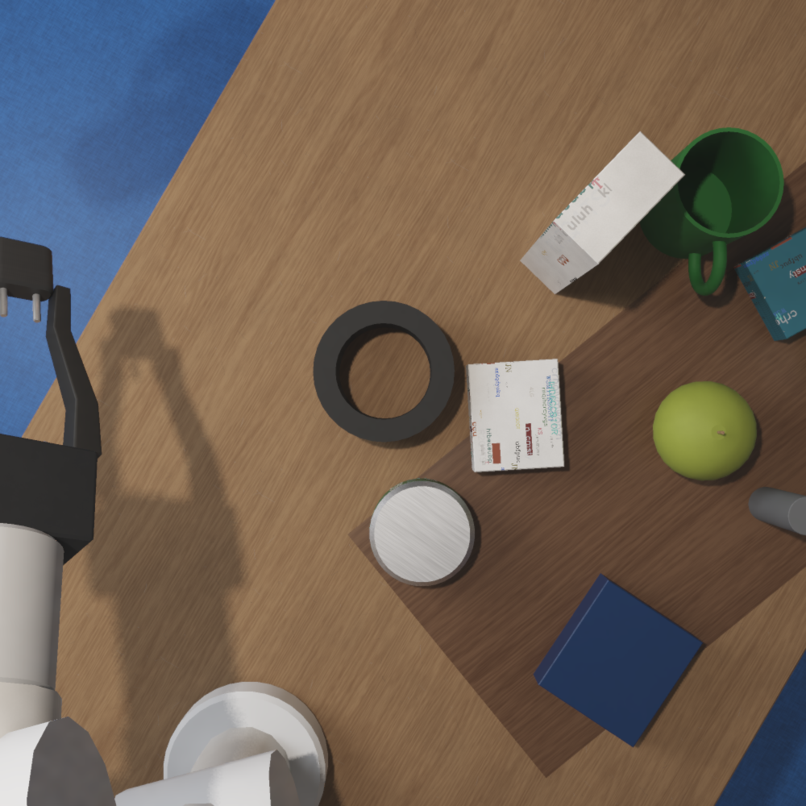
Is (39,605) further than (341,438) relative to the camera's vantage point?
No

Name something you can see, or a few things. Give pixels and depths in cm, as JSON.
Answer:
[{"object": "mug", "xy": [716, 199], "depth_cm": 81.7}]

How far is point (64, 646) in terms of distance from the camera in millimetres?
823

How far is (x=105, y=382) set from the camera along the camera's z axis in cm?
82.2

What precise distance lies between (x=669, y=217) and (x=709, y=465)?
192mm

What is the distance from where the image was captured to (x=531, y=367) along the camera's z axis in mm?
791

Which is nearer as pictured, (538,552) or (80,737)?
(80,737)

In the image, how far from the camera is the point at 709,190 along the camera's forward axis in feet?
2.681

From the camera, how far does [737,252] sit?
0.821 metres

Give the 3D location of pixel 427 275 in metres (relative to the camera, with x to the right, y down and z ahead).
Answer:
(0.021, -0.107, 0.822)

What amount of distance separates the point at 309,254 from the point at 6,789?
514 millimetres

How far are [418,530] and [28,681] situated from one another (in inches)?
15.04

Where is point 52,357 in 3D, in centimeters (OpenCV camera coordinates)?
(-20.6, -2.7, 57.7)

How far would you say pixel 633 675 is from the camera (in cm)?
79.1

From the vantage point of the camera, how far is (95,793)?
46.3cm

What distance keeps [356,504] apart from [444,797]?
257 mm

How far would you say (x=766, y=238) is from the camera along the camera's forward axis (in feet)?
2.695

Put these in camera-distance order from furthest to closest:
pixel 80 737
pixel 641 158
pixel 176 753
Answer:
pixel 176 753, pixel 641 158, pixel 80 737
